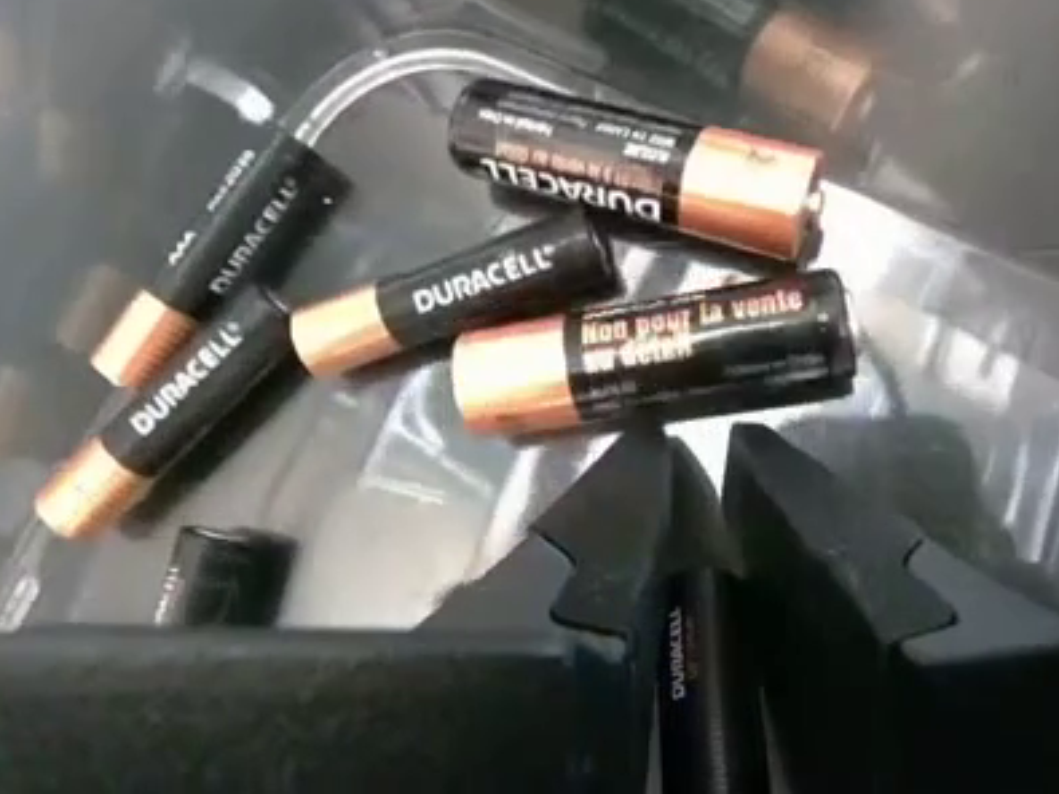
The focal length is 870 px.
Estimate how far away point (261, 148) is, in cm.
13.2
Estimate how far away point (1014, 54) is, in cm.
11.2
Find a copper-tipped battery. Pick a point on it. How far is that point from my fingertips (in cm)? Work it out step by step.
Where the fingertips would meet: pixel (702, 473), depth: about 11.0 cm
Copper-tipped battery: pixel (741, 347), depth: about 10.3 cm
Ahead = object depth - fingertip depth = 10.3 - 11.0 = -0.7 cm
Right of the fingertips: about 0.4 cm
Down from the fingertips: about -1.6 cm
Total distance = sqrt(ahead^2 + right^2 + down^2) = sqrt((-0.7)^2 + 0.4^2 + (-1.6)^2) = 1.8 cm
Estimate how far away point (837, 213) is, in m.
0.113
